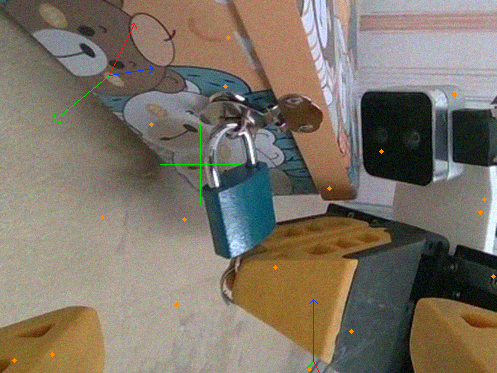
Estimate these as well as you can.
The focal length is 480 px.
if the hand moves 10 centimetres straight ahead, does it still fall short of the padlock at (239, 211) No
